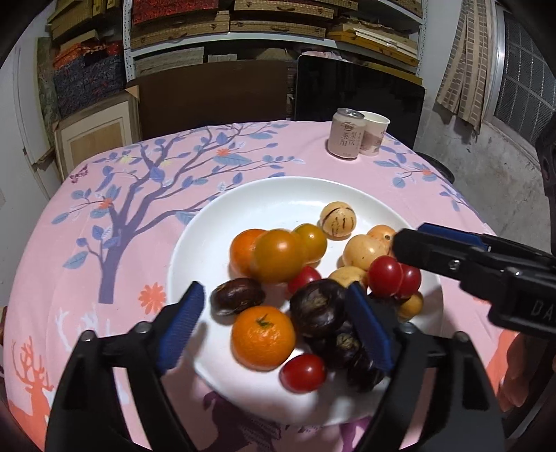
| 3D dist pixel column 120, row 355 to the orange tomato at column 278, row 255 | 118 mm |
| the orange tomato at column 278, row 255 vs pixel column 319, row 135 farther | pixel column 319, row 135 |
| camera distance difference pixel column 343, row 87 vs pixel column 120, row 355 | 924 mm |
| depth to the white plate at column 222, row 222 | 221 mm |
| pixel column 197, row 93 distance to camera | 922 mm |
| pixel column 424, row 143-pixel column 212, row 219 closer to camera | pixel column 212, row 219 |
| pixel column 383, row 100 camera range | 1066 mm |
